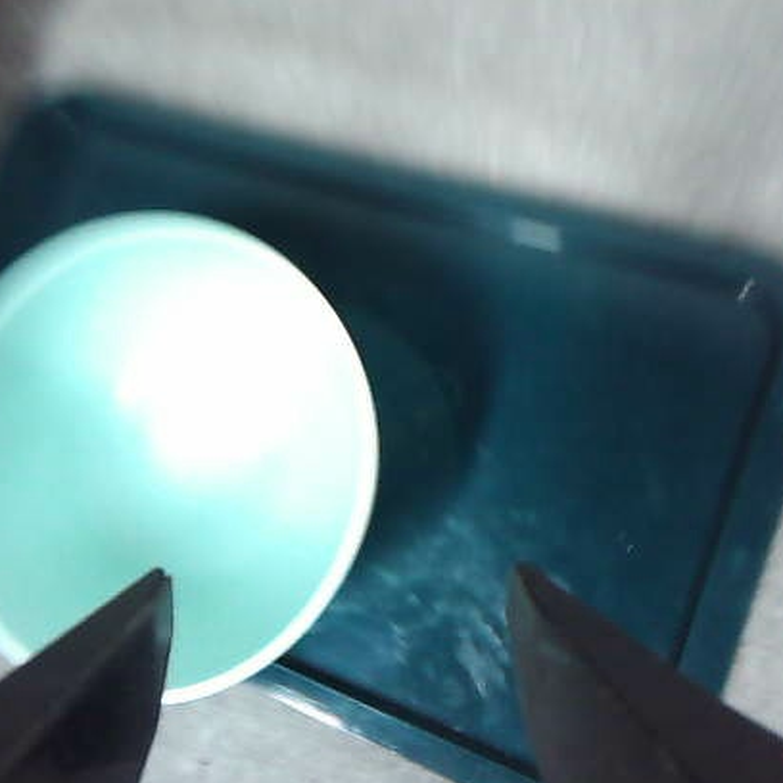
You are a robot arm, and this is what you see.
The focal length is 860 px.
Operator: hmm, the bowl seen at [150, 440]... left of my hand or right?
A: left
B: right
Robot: A: left
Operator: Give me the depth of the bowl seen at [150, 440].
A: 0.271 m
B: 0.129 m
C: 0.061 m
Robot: A: 0.271 m
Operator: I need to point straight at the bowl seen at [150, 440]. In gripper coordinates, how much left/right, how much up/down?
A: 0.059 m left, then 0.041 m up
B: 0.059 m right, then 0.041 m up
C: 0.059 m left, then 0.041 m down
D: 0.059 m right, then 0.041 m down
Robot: C: 0.059 m left, then 0.041 m down
